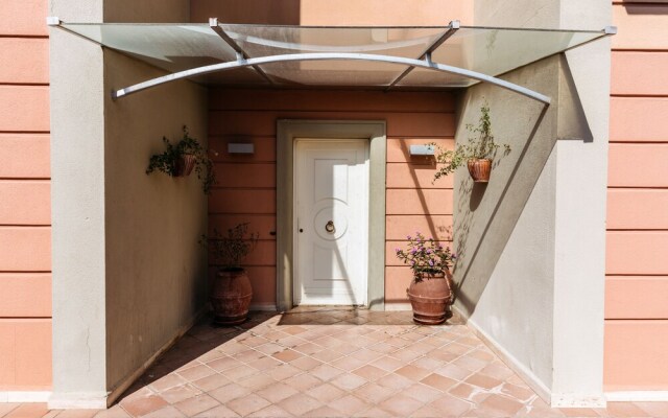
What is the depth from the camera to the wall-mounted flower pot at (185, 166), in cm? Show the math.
Opposite edges: (185, 153), (185, 176)
Real size parallel to the image plane ≈ 20.5 cm
Size in the image = 176 - 153 = 23 px
Focal length ≈ 440 px
Depth = focal length * real size / size in the image = 440 * 20.5 / 23 = 392.2 cm
